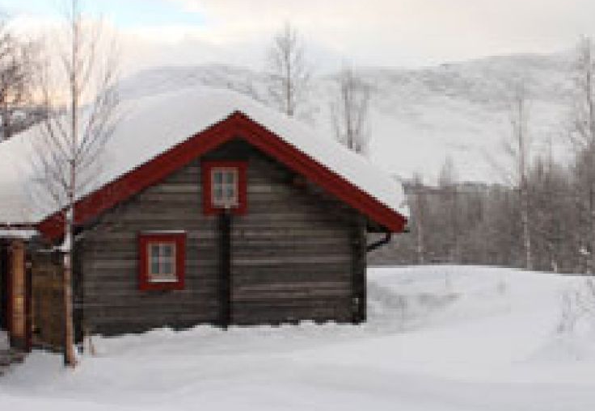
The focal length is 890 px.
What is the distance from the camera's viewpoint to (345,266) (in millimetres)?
19503

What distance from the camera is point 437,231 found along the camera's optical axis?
65412mm

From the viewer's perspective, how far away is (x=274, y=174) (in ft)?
62.0

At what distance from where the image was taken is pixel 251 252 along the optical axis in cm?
1870

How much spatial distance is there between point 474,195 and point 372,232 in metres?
59.3

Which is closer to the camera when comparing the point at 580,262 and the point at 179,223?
the point at 179,223

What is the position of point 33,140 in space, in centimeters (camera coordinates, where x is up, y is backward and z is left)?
(132, -1864, 533)

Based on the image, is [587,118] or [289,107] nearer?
[587,118]

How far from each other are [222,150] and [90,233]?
3.11 m

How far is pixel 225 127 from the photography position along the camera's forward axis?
58.9 ft

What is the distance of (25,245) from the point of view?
1862cm

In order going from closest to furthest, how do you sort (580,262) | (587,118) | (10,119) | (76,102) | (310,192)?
(76,102)
(310,192)
(587,118)
(10,119)
(580,262)

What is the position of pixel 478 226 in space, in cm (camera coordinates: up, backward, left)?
(-153, -6352, -1295)

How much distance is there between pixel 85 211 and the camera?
54.1 ft

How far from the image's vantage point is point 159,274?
18110mm

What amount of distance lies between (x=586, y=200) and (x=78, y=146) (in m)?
35.0

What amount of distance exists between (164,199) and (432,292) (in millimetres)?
7966

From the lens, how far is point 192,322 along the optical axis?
18.2 meters

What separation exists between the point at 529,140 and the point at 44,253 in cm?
2921

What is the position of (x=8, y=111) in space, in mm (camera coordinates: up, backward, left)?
(3622, -34994, 10954)

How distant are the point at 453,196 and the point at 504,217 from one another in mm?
9630

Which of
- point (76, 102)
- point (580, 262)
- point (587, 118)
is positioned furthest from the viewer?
point (580, 262)

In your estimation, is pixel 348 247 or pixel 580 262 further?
pixel 580 262
